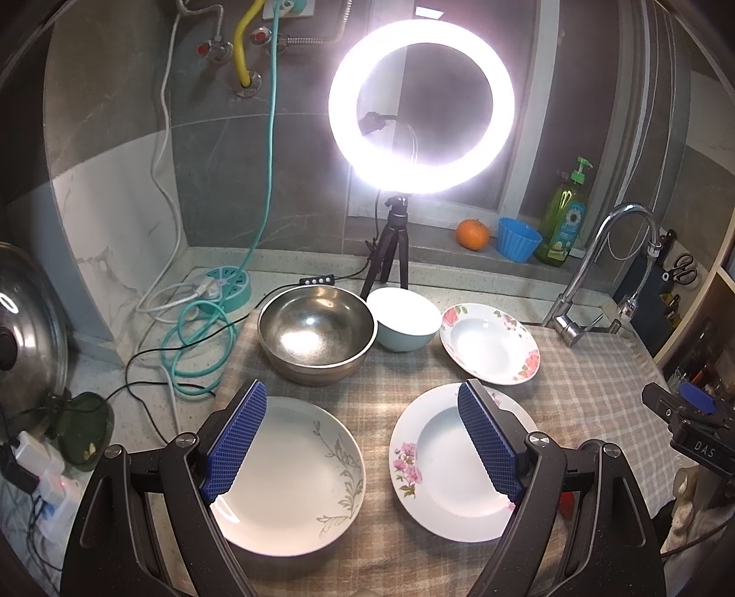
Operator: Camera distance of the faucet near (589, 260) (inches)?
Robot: It's about 15.2 in away.
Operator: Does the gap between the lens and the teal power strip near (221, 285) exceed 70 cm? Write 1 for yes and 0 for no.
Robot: 0
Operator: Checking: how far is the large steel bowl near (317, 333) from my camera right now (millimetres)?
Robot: About 377 mm from the camera.
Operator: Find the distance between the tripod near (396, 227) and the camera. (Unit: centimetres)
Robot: Around 43.7 cm.
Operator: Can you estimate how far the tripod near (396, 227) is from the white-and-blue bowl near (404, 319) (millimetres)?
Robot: About 155 mm, straight-line.
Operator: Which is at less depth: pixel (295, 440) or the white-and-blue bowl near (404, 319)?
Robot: Should be pixel (295, 440).
